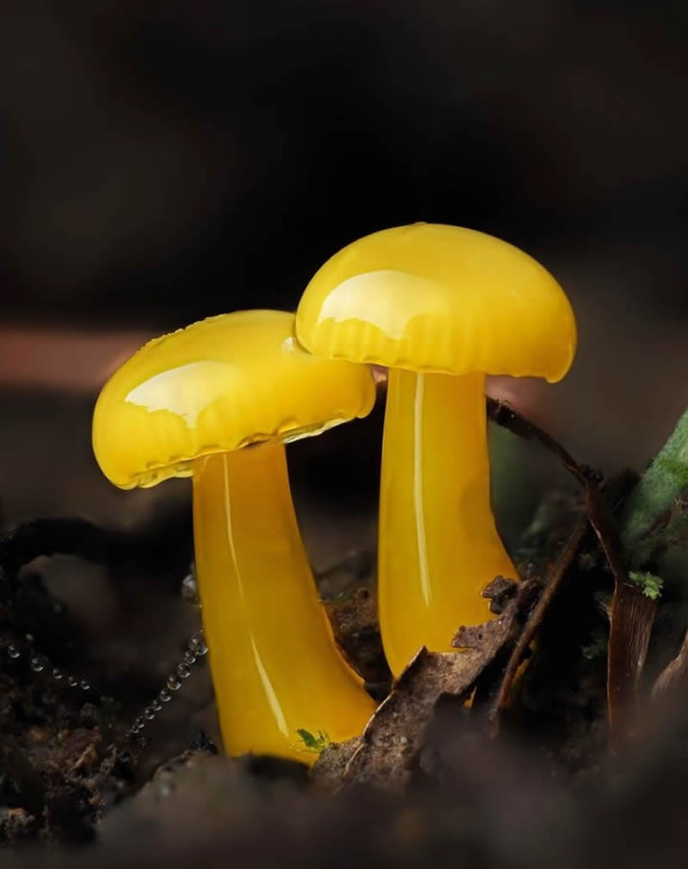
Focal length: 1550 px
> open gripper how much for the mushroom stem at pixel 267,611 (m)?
approx. 0.008 metres
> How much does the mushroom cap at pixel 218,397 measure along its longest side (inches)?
approx. 0.7 inches
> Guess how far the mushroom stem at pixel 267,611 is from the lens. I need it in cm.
approx. 11.1 centimetres
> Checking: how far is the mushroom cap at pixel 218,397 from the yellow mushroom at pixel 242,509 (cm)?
approx. 1.5 centimetres
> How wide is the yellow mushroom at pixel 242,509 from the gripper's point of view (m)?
approx. 0.018 metres
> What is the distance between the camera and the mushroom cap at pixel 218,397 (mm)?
approx. 98 millimetres
